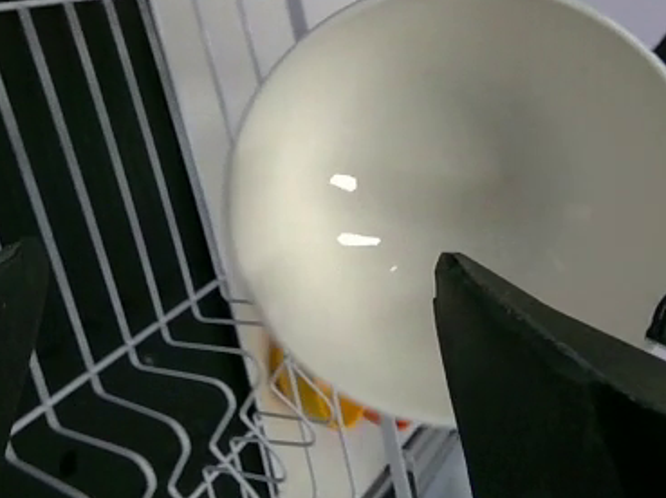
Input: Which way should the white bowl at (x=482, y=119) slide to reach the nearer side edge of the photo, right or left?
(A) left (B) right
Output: B
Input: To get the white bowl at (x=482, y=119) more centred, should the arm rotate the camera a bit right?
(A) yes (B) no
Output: A
